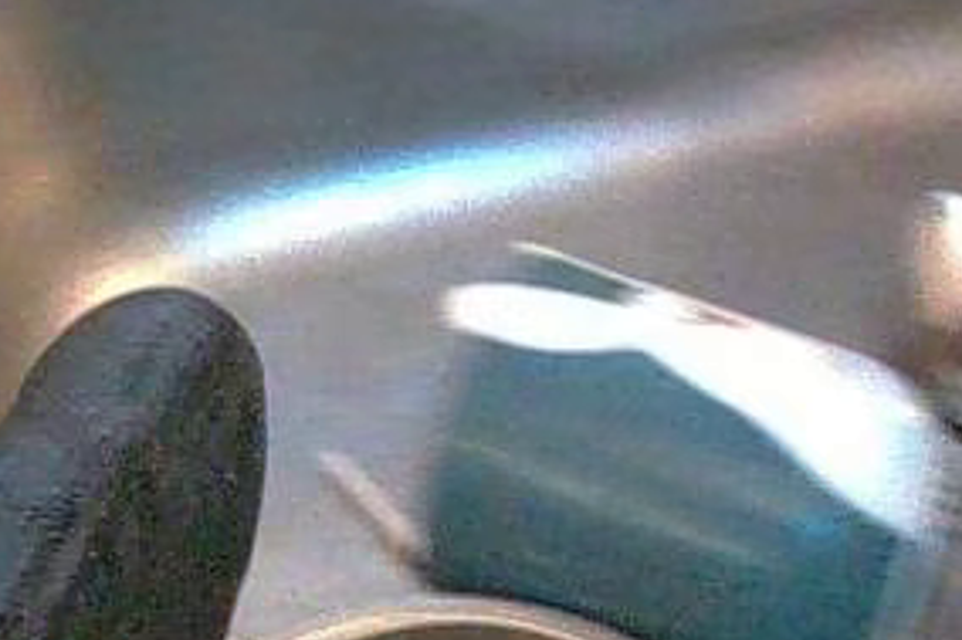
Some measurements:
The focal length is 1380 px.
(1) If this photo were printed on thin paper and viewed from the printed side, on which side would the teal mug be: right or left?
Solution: Right
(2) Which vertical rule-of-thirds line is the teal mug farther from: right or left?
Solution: Left
